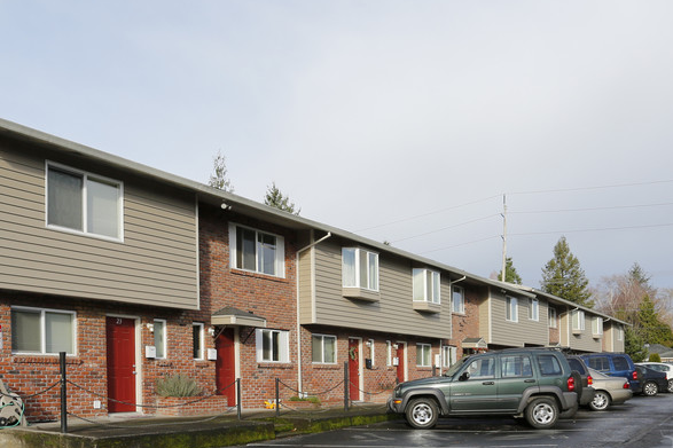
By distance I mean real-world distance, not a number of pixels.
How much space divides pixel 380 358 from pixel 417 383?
992cm

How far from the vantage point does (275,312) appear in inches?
877

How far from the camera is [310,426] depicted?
17088 millimetres

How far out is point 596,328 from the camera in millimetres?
58529

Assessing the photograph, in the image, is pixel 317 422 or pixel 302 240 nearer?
pixel 317 422

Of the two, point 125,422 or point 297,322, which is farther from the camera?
point 297,322

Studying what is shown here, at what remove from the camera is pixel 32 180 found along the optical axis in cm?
1432

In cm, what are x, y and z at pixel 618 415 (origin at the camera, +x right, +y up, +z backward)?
(771, -524, -2141)

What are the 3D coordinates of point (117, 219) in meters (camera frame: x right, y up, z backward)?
(-4.58, 0.10, -16.26)

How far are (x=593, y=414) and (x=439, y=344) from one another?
37.9 feet

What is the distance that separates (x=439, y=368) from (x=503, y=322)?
8147 millimetres

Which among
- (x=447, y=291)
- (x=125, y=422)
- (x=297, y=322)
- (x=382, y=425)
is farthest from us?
(x=447, y=291)

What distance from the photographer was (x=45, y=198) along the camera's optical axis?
1450 centimetres

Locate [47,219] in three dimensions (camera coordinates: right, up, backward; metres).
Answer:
(-5.43, 0.09, -14.58)

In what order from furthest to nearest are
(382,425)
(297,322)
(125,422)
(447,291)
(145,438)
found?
(447,291)
(297,322)
(382,425)
(125,422)
(145,438)

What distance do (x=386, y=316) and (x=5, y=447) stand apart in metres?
16.4

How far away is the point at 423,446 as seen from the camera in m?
14.3

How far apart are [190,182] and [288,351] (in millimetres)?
7181

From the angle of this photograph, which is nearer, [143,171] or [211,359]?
[143,171]

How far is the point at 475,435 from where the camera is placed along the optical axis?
16.2m

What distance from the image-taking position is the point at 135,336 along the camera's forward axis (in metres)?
17.0

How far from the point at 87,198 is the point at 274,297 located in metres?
7.90

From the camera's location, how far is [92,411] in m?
15.5
